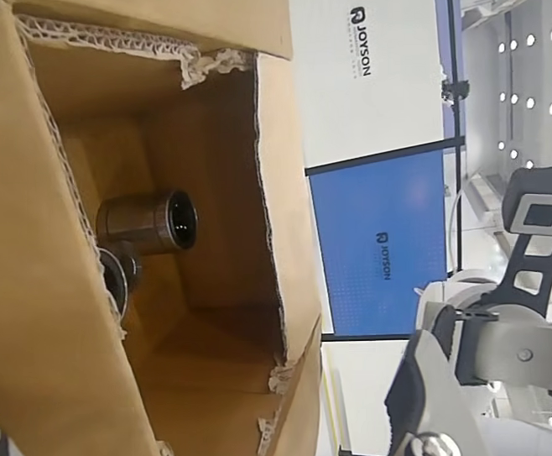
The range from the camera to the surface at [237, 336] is 0.384 meters.
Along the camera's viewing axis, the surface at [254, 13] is 0.259 meters out.
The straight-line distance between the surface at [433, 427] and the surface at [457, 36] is 3.185 meters.
